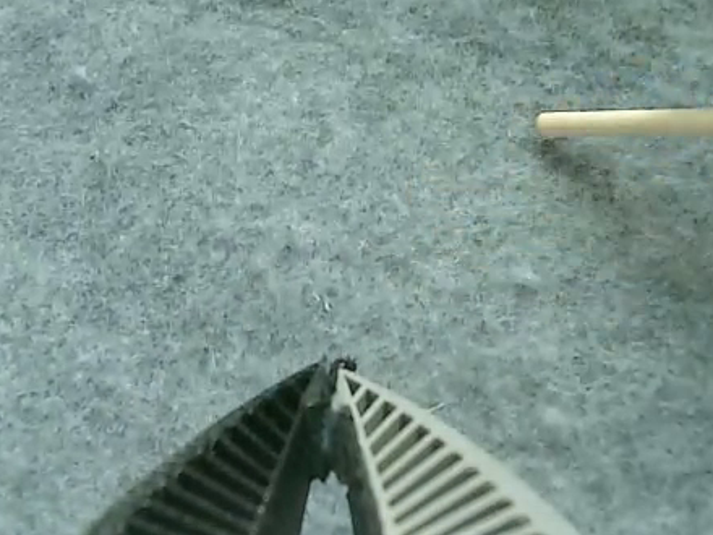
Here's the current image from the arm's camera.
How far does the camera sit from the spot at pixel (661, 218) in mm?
163 mm

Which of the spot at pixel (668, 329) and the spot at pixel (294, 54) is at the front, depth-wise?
the spot at pixel (668, 329)

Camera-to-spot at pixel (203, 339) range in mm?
170 mm

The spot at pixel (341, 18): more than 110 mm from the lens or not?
yes

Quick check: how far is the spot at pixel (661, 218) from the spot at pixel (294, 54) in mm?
101 mm

